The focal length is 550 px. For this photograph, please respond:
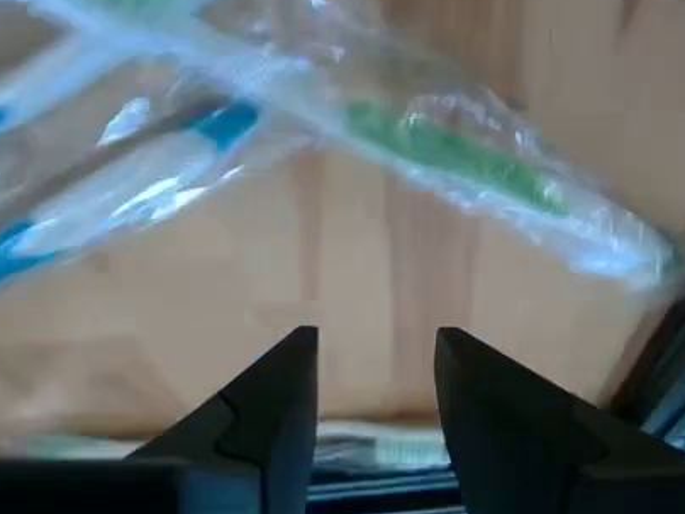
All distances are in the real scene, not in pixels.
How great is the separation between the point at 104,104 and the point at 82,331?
92mm

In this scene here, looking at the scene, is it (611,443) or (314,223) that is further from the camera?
(314,223)

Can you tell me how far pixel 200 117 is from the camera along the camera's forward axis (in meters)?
0.117

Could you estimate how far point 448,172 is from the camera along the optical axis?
135 millimetres

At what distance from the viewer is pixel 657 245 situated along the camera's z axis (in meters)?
0.162

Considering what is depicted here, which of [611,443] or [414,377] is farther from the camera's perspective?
[414,377]

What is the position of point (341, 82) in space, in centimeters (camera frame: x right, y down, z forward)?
(0.0, -3.6, 11.4)

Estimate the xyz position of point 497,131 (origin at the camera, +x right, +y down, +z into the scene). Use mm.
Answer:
(35, -29, 127)

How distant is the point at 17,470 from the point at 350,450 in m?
0.223

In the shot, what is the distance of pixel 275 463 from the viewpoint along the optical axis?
0.063 meters

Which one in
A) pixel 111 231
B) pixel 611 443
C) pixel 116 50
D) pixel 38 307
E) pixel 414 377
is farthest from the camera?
pixel 414 377

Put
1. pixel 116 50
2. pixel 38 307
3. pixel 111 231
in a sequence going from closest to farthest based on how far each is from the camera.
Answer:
pixel 116 50 < pixel 111 231 < pixel 38 307

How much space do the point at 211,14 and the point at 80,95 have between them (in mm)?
33

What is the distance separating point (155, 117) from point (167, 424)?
158 mm

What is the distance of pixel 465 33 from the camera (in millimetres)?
108

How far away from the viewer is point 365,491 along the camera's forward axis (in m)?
0.269

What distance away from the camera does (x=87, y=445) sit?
0.240m

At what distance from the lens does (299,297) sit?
0.558ft

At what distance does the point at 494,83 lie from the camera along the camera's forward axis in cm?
11.7

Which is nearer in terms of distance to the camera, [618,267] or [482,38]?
[482,38]

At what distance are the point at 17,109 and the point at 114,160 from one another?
21 millimetres

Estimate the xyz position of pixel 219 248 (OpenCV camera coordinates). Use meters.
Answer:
(-0.034, -0.002, 0.150)
